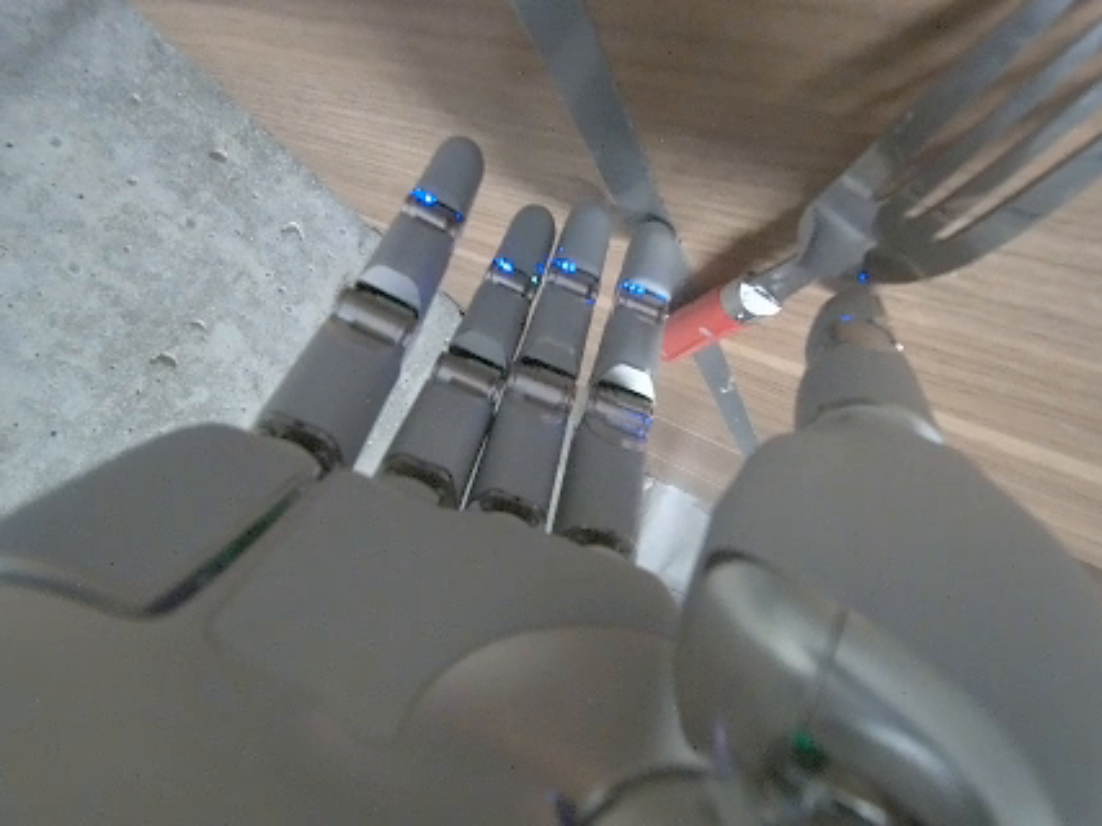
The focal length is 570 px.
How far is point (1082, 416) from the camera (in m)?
0.147
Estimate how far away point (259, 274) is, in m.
0.310
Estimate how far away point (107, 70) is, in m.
0.232
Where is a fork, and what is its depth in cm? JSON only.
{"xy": [886, 233], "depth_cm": 9.7}
